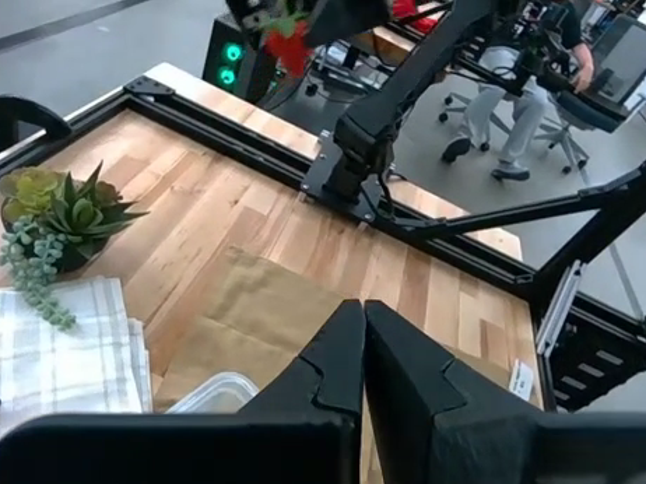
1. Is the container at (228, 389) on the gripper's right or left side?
left
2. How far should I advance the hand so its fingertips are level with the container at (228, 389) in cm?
~22.3 cm
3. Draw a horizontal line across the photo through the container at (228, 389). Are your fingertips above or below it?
above
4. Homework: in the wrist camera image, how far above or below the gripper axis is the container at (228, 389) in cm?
19.1 cm down
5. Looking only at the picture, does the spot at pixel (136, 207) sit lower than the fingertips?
no
